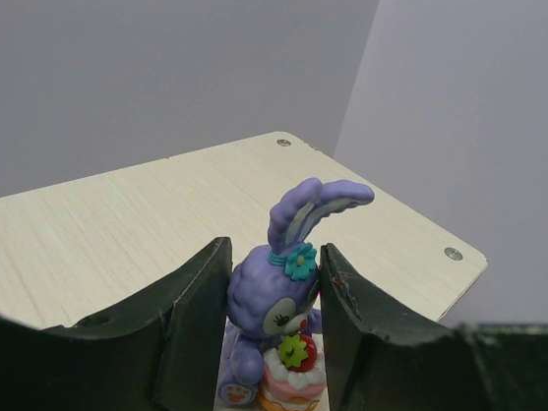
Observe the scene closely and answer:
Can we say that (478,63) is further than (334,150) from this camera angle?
No

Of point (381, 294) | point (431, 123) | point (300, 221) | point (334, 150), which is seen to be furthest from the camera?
point (334, 150)

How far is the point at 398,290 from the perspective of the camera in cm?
20.5

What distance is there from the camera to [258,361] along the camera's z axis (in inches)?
4.94

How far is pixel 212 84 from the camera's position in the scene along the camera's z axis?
512 mm

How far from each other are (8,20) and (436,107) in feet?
1.832

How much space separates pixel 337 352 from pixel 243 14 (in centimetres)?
48.7

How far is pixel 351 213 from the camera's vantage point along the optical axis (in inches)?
10.18

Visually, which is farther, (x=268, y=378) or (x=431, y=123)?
(x=431, y=123)

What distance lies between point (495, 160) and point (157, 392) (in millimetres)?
609

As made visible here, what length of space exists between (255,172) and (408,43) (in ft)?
1.551

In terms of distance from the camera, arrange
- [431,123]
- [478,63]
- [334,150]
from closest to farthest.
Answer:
[478,63]
[431,123]
[334,150]

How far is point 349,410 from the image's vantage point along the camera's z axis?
0.074m

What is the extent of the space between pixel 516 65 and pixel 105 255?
0.559 metres

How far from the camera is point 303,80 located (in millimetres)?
617

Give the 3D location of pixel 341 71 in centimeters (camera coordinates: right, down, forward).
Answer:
(11.8, -23.3, 66.5)

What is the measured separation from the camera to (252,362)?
0.408 feet

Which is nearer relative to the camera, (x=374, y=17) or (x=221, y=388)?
(x=221, y=388)

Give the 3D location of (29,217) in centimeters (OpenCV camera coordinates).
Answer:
(-12.7, 0.6, 20.4)

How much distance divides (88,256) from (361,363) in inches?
6.52

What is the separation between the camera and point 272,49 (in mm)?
543

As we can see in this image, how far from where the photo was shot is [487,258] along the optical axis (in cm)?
59.8

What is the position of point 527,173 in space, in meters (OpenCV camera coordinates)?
(0.357, -0.045, 0.526)
